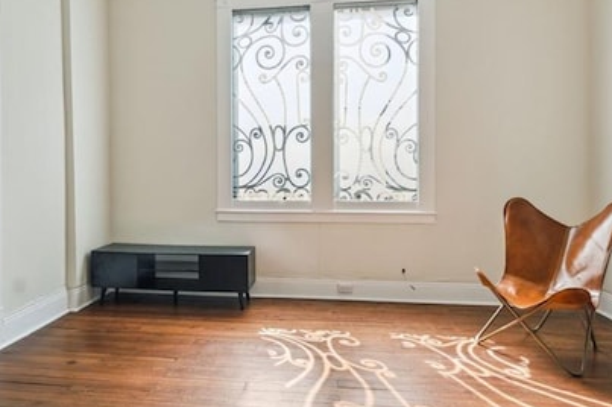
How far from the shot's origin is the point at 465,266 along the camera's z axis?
14.0 ft

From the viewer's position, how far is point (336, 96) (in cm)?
428

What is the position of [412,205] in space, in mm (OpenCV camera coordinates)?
(884, 16, 4306)

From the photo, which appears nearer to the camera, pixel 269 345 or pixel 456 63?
pixel 269 345

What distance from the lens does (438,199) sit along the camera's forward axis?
427cm

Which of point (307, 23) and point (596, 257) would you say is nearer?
point (596, 257)

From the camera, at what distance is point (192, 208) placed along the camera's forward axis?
4.42 metres

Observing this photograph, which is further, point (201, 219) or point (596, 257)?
point (201, 219)

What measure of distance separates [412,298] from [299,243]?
3.43 ft

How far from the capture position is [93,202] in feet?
13.4

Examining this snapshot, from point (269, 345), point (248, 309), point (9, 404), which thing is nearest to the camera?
point (9, 404)

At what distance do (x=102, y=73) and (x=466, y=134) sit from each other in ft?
10.5

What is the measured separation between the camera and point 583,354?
2.83 metres

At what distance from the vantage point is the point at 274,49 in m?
4.34

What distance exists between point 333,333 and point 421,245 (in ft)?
4.22

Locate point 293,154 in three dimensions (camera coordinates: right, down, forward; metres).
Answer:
(-0.12, -0.44, 4.35)

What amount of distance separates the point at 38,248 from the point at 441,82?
3.40m

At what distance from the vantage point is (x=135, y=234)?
4449mm

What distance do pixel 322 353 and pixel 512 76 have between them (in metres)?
2.74

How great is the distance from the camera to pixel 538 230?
3596 mm

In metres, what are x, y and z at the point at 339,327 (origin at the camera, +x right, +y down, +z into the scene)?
(0.22, 0.87, 3.56)

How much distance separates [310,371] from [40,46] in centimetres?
286

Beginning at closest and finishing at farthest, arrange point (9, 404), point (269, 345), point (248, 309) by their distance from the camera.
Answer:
point (9, 404) < point (269, 345) < point (248, 309)
